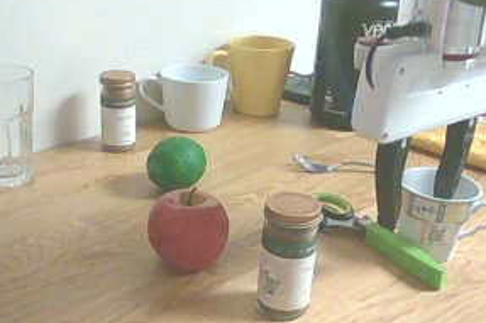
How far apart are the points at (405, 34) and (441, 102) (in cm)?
7.9
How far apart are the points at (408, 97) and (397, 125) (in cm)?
2.6
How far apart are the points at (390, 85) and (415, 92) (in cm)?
3.7
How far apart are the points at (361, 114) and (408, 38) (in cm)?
7.6
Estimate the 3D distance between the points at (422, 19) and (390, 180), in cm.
14.8
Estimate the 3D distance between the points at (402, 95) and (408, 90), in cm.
0.9
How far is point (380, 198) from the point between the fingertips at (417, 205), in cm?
5.3
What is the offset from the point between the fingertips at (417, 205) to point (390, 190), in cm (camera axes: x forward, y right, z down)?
-4.3, -4.0, -1.6
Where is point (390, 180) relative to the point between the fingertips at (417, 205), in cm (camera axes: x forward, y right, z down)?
-4.9, -4.1, -2.6
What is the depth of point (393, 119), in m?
0.56
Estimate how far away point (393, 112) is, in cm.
56.1
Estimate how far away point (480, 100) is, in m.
0.64
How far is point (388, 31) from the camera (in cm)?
54.4
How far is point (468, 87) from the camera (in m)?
0.62
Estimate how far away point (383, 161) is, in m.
0.61
